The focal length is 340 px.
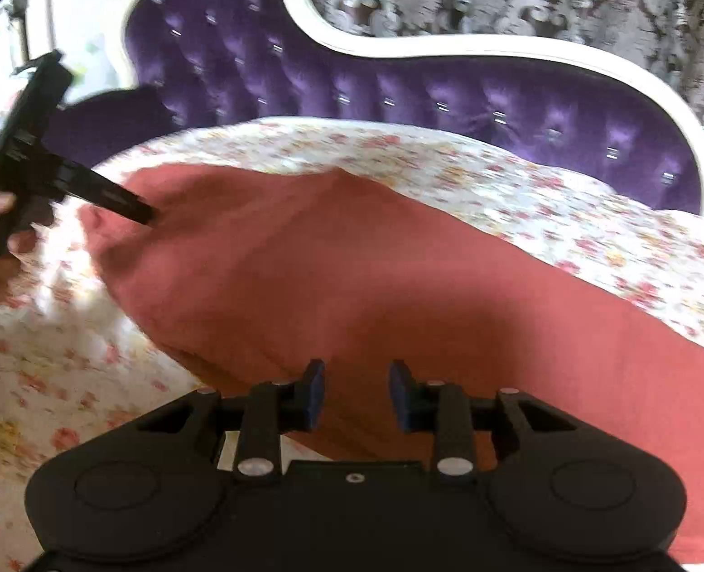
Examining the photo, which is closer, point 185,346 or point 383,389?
point 383,389

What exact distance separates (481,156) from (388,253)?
27.8 centimetres

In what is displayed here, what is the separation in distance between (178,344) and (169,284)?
62 mm

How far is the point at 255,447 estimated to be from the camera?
62mm

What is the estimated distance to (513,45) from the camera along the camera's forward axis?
37.8 centimetres

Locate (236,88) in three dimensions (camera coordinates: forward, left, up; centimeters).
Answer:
(61.5, 25.2, 42.9)

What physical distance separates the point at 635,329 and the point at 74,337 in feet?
1.502

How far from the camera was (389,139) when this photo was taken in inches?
18.57

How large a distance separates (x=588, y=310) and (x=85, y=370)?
38.5 cm

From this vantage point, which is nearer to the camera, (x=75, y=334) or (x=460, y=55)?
(x=75, y=334)

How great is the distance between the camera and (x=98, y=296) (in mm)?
261

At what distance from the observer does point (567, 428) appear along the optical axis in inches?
2.55

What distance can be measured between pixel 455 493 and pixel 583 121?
0.516 metres

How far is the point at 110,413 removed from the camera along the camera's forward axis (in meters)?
0.179

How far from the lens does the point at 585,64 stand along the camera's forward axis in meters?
0.324

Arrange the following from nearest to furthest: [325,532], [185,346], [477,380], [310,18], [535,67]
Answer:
[325,532], [477,380], [185,346], [535,67], [310,18]

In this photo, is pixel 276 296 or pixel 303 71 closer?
pixel 276 296

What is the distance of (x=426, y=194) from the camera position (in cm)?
33.8

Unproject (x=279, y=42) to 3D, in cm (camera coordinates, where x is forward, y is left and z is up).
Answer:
(55.0, 14.9, 49.8)

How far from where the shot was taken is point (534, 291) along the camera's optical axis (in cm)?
21.6

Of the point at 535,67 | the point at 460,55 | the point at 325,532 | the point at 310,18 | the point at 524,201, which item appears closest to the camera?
the point at 325,532

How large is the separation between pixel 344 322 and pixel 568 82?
46.5 cm

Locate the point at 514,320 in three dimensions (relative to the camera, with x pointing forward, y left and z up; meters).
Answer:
(0.200, -0.104, -0.022)
